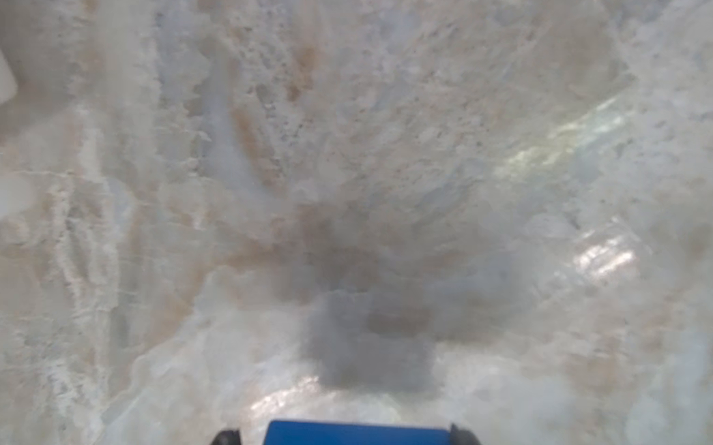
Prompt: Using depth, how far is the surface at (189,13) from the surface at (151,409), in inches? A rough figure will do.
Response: Around 4 in.

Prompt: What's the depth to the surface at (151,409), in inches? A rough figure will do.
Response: I'd say 5 in.

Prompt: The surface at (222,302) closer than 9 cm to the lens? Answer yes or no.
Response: No

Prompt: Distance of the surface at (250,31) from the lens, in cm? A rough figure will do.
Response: Depth: 10 cm.

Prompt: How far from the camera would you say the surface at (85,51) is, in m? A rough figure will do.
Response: That's 0.11 m.

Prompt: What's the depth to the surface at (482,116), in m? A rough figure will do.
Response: I'd estimate 0.10 m.

